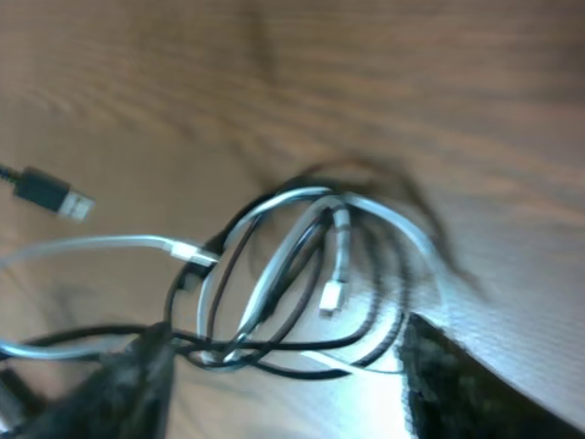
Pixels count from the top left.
Question: Quick one: depth of the spot at pixel (x=446, y=176), in cm? Digits only.
Answer: 21.4

Question: Find the distance between the spot at pixel (x=232, y=28) and the camera. (in cm) Digits only.
Answer: 28.5

Question: For this image, determine the depth of the spot at pixel (x=449, y=226). (in cm) Digits only.
Answer: 21.6

Question: Find the depth of the spot at pixel (x=93, y=232). (in cm) Digits only.
Answer: 40.9

Question: Find the distance between the spot at pixel (x=449, y=226) and the spot at pixel (x=96, y=81). (in cm) Digits only.
Answer: 35.4

